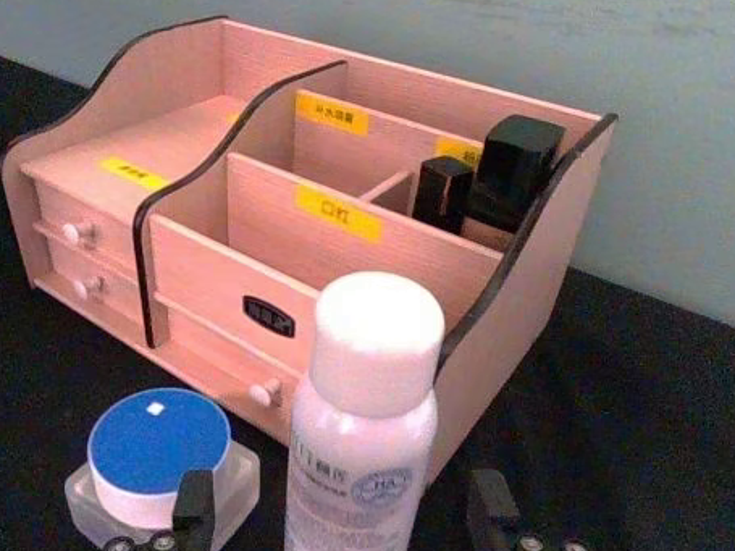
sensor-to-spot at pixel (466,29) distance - 45.5 cm
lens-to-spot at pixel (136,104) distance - 40.7 cm
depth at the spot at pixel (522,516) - 29.2 cm
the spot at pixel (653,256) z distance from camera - 45.7 cm
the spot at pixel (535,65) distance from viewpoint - 44.2 cm
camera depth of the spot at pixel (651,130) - 42.3 cm
